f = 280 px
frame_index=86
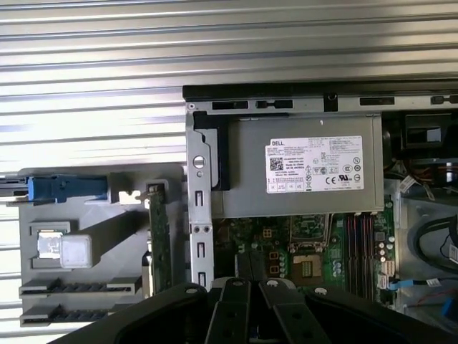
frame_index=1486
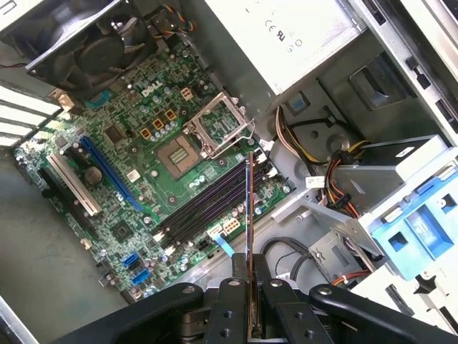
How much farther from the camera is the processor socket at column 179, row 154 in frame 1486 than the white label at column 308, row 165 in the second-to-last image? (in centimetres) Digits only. 11.8
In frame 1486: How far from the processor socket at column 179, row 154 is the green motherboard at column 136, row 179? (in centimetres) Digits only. 6.0
